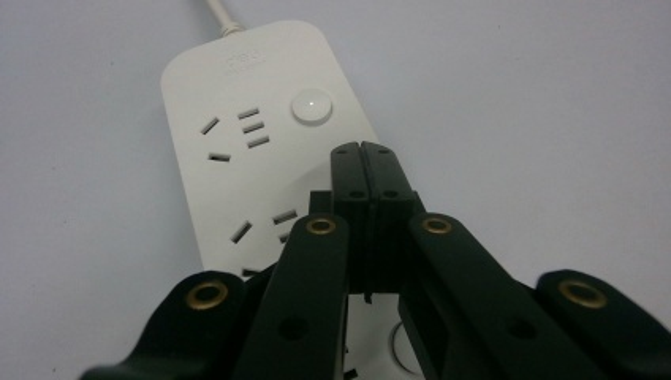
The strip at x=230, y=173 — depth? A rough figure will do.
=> 12 cm
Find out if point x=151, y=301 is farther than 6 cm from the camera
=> Yes
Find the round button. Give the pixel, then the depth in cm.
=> x=310, y=108, 13 cm
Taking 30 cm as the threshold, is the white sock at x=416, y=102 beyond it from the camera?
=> Not found
